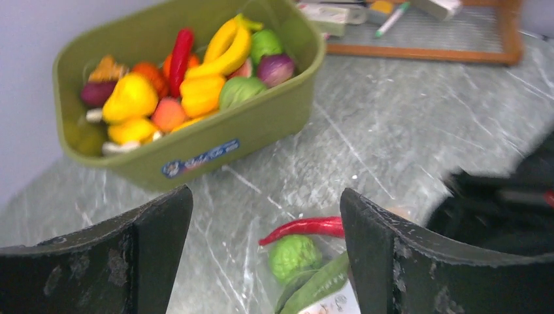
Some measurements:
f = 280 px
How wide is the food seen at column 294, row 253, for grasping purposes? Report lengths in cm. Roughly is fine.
I'd estimate 7 cm.

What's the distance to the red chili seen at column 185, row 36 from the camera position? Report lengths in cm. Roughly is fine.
49 cm.

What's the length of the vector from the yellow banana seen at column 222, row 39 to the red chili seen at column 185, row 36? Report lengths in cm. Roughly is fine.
Best guess: 7 cm.

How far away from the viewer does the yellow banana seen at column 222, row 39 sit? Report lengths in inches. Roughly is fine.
21 in.

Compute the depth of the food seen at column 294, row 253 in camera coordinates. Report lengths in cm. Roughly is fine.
Close to 36 cm.

